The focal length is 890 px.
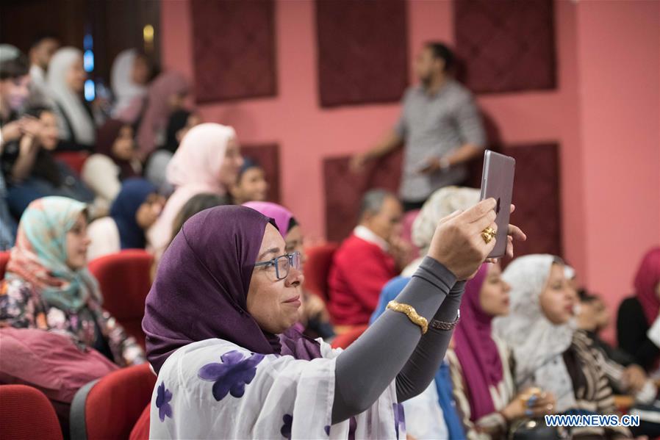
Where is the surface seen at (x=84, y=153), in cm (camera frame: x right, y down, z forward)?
(-158, -43, 572)

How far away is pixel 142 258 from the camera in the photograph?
3.17m

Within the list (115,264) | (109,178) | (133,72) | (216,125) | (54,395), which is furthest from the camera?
(133,72)

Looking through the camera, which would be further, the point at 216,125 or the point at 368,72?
the point at 368,72

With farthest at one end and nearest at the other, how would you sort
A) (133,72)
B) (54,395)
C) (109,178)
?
1. (133,72)
2. (109,178)
3. (54,395)

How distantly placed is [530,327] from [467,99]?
284cm

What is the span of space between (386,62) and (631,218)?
2.02m

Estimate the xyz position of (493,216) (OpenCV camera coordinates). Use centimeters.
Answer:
(26, -1, 142)

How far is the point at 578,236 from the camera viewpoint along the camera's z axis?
5.73 m

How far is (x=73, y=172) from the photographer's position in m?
4.87

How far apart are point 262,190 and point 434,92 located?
211cm

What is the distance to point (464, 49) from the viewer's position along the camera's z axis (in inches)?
230

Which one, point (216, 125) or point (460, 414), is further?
point (216, 125)

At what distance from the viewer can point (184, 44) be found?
21.7ft

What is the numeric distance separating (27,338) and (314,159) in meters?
4.15

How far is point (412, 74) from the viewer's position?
6.06 metres

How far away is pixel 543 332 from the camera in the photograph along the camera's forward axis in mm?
2929

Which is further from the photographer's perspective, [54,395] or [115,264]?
[115,264]

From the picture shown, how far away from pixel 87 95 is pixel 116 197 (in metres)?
3.20

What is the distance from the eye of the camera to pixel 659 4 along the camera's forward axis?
15.6ft

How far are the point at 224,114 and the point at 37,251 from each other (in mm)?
3867

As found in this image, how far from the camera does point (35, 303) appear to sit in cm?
262

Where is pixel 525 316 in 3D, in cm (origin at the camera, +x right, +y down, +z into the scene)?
(66, 33, 300)
